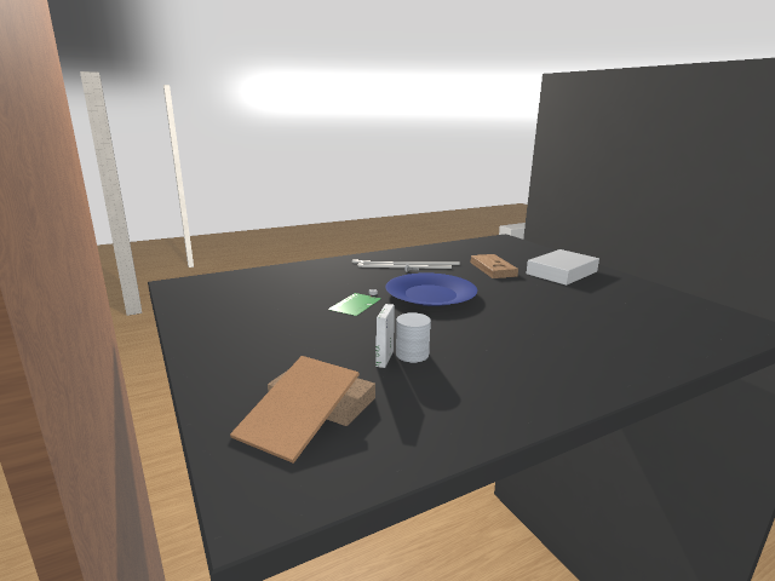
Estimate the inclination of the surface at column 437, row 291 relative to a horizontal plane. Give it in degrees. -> 1°
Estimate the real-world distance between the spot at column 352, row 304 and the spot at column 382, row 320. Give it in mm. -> 227 millimetres
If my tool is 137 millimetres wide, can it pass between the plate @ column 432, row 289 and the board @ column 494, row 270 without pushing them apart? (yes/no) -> No
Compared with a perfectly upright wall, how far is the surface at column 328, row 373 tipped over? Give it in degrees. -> 75°
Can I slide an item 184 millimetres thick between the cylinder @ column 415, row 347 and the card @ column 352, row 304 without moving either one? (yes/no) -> No
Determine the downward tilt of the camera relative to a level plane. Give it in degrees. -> 21°
